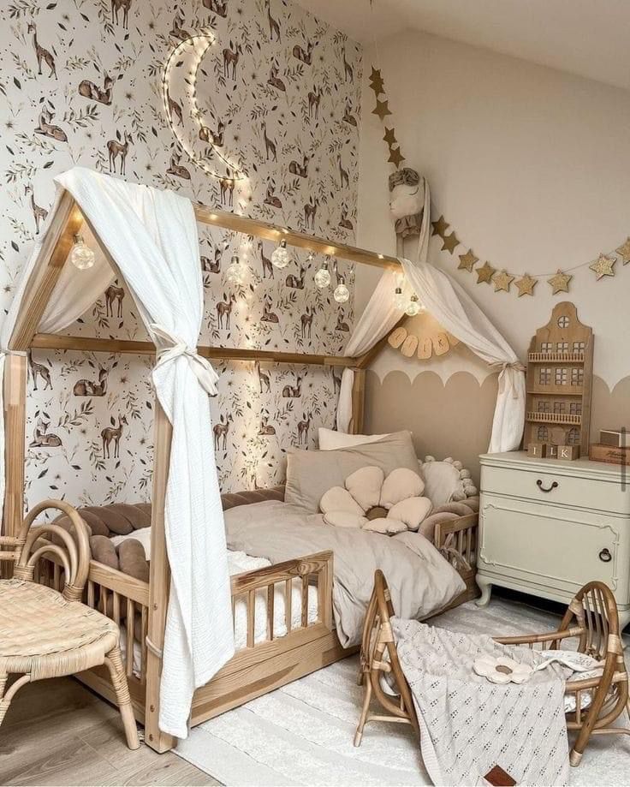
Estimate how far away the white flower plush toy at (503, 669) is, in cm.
227.9
